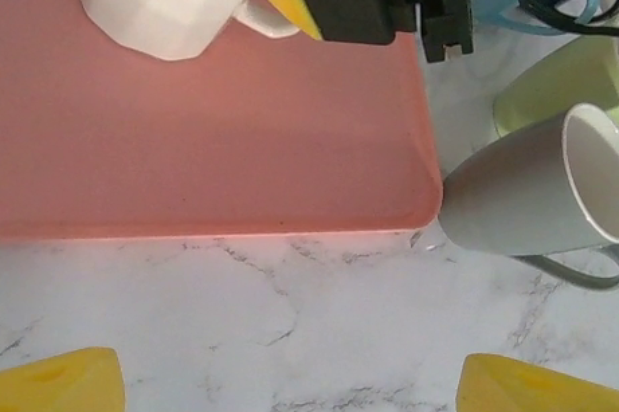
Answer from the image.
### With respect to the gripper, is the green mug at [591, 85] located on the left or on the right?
right

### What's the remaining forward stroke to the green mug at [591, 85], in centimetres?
28.2 cm

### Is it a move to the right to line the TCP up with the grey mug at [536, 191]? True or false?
true

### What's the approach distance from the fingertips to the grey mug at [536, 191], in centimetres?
18.9 cm

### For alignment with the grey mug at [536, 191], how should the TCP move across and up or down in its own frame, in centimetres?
right 13.2 cm / down 5.7 cm

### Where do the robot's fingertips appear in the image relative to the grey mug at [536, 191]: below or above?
below

